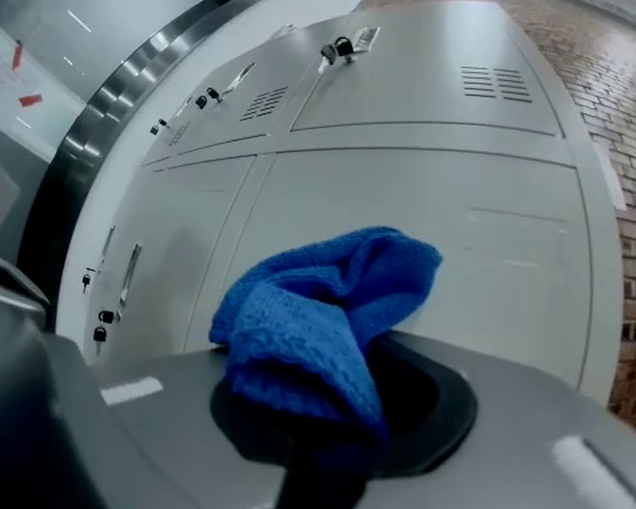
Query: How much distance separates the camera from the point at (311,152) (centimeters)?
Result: ~16.9 cm
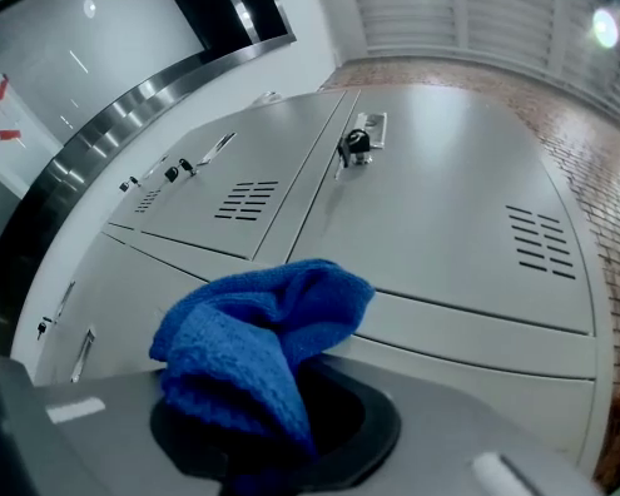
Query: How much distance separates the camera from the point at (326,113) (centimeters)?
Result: ~29.5 cm
